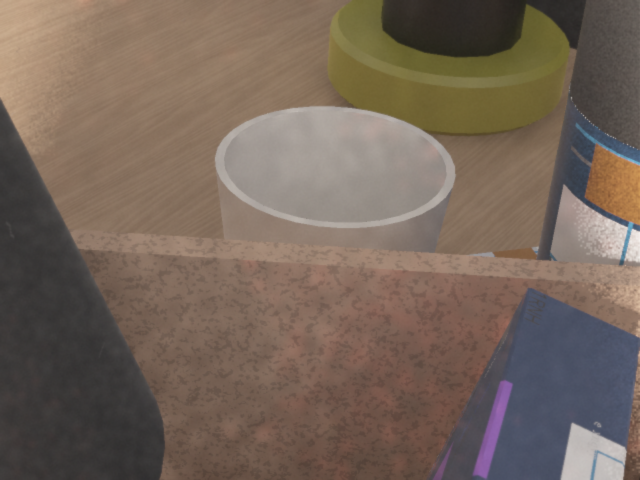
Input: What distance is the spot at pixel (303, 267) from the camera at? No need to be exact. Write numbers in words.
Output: Thirty-three centimetres.
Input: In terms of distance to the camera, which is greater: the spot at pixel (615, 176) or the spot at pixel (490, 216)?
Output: The spot at pixel (490, 216).
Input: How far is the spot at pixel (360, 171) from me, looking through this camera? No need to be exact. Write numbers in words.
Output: Forty-four centimetres.
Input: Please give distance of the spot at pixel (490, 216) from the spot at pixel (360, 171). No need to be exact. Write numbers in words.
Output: Fifteen centimetres.
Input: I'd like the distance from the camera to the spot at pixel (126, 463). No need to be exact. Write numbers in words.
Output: Twenty-six centimetres.
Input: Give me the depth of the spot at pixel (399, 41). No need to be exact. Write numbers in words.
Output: Sixty-five centimetres.
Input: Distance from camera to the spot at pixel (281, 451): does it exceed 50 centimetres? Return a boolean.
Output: False
